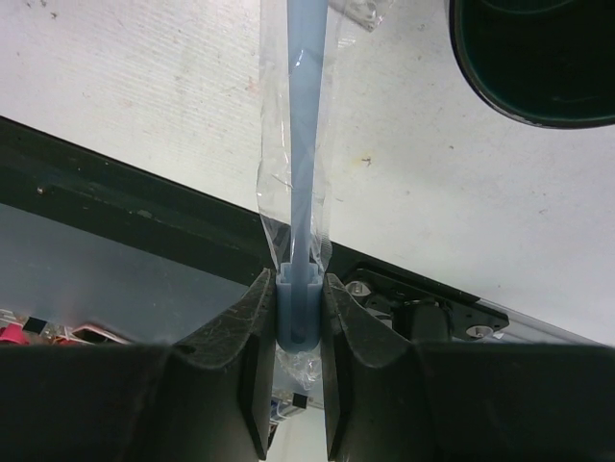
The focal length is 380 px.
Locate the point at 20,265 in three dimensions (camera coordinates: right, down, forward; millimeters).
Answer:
(-403, 50, 529)

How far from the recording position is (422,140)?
0.882 ft

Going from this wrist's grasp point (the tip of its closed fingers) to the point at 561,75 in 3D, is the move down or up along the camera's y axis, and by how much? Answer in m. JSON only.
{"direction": "up", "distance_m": 0.074}

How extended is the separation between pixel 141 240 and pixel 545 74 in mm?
404

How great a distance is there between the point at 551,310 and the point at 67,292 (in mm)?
656

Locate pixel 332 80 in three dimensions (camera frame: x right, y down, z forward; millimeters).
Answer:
(18, -97, 244)

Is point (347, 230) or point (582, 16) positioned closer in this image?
point (582, 16)

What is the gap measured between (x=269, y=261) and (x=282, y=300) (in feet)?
0.98

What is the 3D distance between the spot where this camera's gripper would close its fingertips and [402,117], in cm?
16.0

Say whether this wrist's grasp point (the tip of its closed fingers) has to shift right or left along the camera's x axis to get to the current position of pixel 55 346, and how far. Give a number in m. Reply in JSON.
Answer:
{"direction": "left", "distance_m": 0.019}

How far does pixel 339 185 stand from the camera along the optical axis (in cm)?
31.6

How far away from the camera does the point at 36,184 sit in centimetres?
37.6

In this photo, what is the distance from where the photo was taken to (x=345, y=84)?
24.5 cm

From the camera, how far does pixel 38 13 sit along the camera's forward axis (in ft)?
0.79

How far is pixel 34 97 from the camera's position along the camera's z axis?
0.29 meters

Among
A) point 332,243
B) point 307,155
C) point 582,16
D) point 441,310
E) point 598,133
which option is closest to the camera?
point 307,155

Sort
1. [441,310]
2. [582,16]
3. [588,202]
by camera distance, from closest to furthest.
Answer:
[582,16] → [588,202] → [441,310]

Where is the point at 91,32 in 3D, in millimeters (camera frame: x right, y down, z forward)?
(-140, -129, 244)

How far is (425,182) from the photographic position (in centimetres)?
29.9

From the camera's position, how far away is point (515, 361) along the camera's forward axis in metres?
0.03

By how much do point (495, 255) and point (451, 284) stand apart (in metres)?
0.06

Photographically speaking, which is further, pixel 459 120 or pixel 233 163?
pixel 233 163

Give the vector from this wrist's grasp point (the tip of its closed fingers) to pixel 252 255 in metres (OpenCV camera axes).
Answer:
(-0.055, 0.009, 0.266)

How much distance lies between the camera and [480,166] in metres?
0.28

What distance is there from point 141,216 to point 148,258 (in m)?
0.08

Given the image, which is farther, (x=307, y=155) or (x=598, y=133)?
(x=598, y=133)

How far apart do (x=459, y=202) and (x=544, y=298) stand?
0.18 metres
